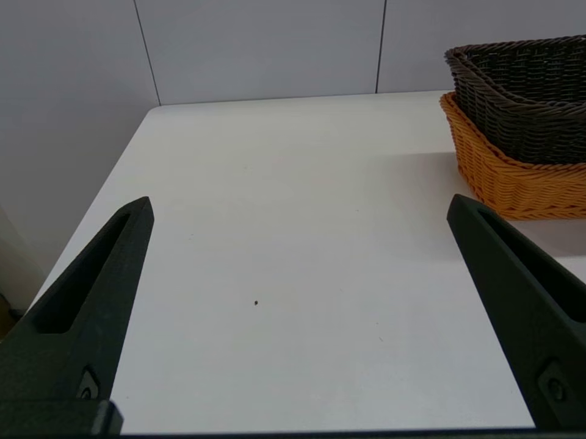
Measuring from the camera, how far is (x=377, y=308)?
35.7 centimetres

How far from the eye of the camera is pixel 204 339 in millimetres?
333

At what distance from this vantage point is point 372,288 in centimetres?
37.5

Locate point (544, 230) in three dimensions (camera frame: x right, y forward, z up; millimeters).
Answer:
(270, 432, -12)

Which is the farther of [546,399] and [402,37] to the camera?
[402,37]

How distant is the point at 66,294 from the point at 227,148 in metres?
0.513

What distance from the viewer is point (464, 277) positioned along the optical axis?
1.263ft

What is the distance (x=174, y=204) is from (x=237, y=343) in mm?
216

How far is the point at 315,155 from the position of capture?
0.557m

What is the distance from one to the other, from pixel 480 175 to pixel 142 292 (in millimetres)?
367

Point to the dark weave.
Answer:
(558, 97)

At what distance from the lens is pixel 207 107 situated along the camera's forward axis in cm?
68.4

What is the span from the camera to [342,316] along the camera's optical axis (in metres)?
0.350

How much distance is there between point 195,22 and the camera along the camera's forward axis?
2.002 feet

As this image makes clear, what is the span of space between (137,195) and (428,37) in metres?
0.520

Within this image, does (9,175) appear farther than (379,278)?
Yes

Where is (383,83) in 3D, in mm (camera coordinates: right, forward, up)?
(158, 699, 238)

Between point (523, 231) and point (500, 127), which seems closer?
point (500, 127)
